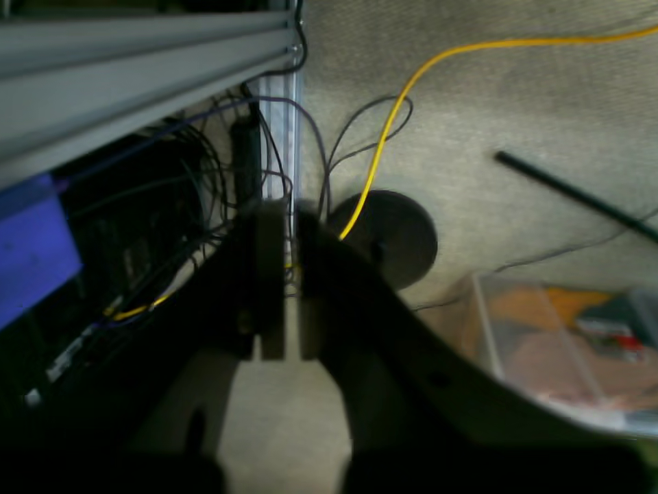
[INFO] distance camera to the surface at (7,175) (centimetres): 14.6
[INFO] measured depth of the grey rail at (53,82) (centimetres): 16.4
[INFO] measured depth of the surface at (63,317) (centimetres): 44.7
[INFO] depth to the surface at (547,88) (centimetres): 56.9
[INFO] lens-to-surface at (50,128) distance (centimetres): 16.6
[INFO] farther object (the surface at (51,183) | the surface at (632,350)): surface at (632,350)
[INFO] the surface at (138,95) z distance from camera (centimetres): 22.3
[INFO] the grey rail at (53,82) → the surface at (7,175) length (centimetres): 5.1
